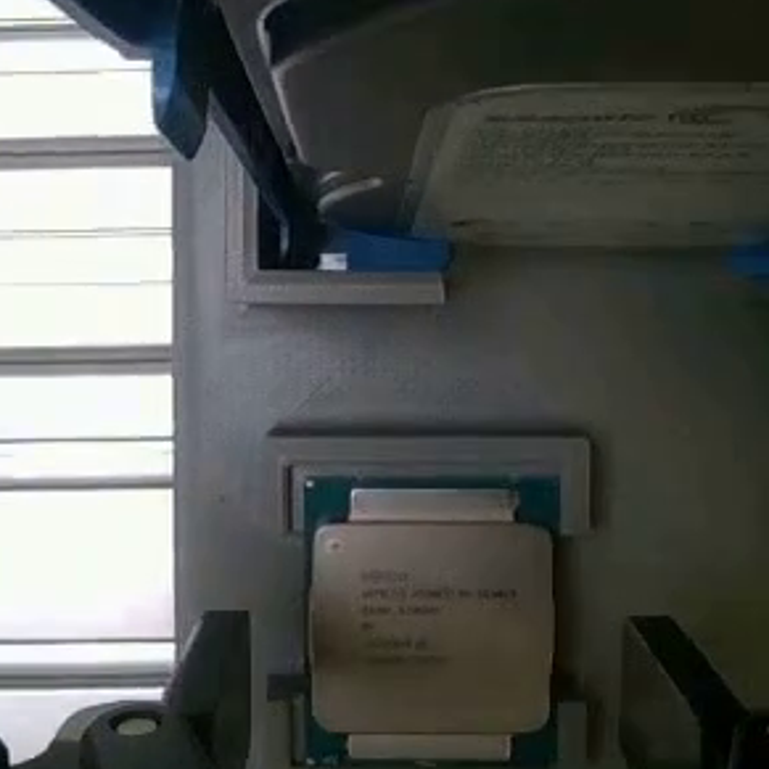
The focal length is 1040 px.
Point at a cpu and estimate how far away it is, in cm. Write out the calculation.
Position in the image: (426, 627)
Edges: (429, 758), (434, 489)
Apparent size = √((434 − 429)² + (758 − 489)²) = 269 px
Real size ≈ 4.8 cm
Depth = focal length × real size / apparent size = 1040 × 4.8 / 269 = 18.6 cm
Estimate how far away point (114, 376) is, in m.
0.201
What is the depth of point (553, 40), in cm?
6.0
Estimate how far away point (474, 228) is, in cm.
15.7
